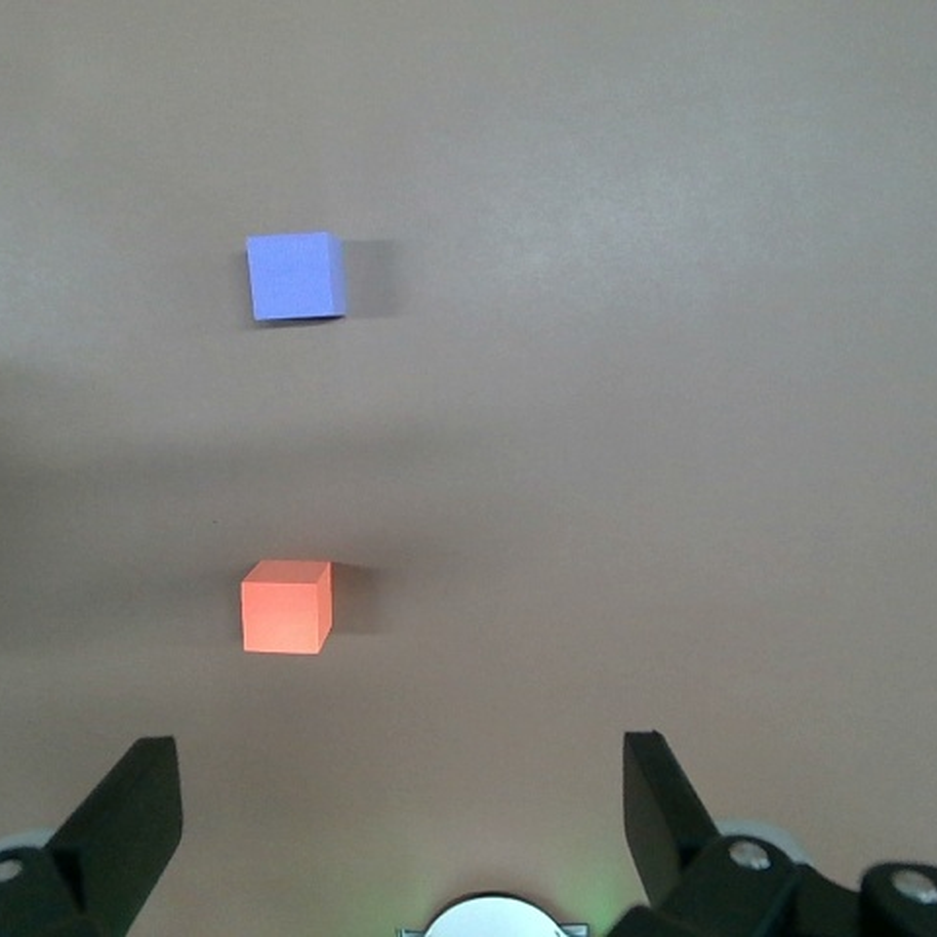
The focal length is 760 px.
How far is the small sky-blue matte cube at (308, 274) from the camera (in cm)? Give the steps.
True size ≈ 6.7 cm
Endpoints: (250, 278), (342, 273)
Size in pixels = √((342 − 250)² + (278 − 273)²) = 92 px
Distance from the camera = focal length × true size / size in pixels = 760 × 6.7 / 92 = 55.3 cm
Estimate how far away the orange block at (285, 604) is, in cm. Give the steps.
True size ≈ 7.9 cm
Endpoints: (285, 561), (285, 652)
Size in pixels = 652 − 561 = 91 px
Distance from the camera = focal length × true size / size in pixels = 760 × 7.9 / 91 = 66.0 cm
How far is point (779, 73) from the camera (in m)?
0.561
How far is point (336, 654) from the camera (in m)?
0.683
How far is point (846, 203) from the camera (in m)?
0.580
